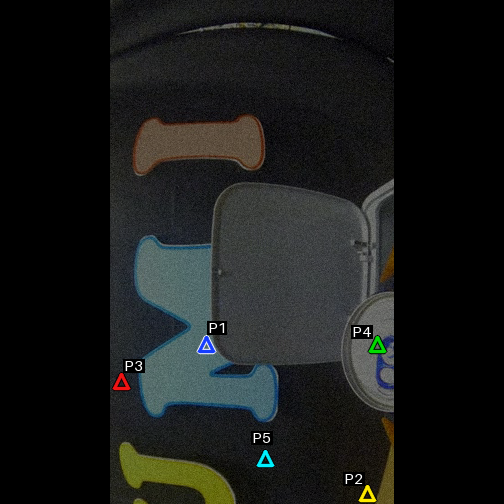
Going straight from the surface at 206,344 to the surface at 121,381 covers 9.1 inches.
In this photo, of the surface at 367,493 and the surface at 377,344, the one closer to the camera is the surface at 377,344.
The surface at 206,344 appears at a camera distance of 18.5 inches.
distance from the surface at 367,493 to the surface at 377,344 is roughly 27.6 inches
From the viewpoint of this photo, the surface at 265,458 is 17.8 inches away.
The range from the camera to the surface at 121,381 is 18.9 inches.
